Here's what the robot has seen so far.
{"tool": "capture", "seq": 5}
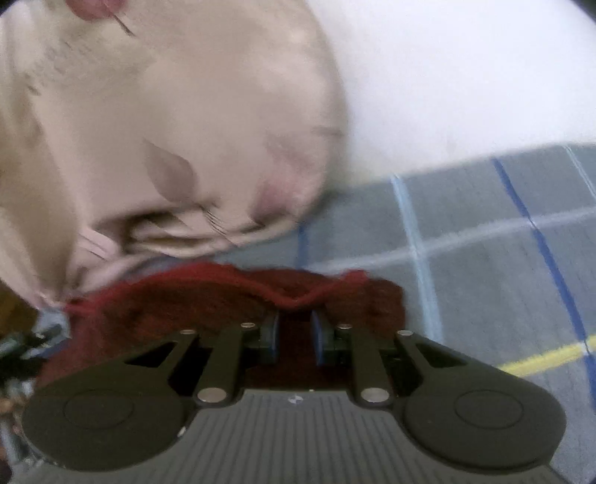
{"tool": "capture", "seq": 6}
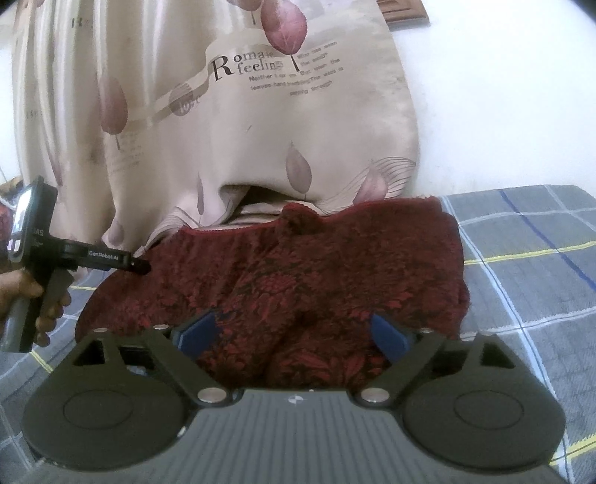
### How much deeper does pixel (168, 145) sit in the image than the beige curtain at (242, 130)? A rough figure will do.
Depth-wise, pixel (168, 145) exceeds the beige curtain at (242, 130) by 15 cm.

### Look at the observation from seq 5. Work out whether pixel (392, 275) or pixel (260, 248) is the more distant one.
Given pixel (392, 275) and pixel (260, 248), the farther one from the lens is pixel (260, 248).

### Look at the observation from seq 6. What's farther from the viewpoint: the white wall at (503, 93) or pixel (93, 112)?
Given the white wall at (503, 93) and pixel (93, 112), the farther one from the lens is pixel (93, 112).

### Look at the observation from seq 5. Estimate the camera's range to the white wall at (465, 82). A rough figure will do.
Relative to the camera, the white wall at (465, 82) sits at a depth of 18 cm.

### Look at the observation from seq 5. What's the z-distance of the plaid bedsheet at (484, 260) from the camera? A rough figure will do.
Judging by eye, the plaid bedsheet at (484, 260) is 16 cm from the camera.

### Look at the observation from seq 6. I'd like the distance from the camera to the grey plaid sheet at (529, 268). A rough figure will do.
The picture puts the grey plaid sheet at (529, 268) at a depth of 19 cm.

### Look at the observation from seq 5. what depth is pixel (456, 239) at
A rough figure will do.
The distance between the camera and pixel (456, 239) comes out to 18 cm.

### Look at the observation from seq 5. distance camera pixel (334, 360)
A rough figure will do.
Seen from the camera, pixel (334, 360) lies at a depth of 9 cm.

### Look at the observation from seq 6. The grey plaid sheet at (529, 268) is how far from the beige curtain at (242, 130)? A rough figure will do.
The vector from the beige curtain at (242, 130) to the grey plaid sheet at (529, 268) has a length of 43 cm.

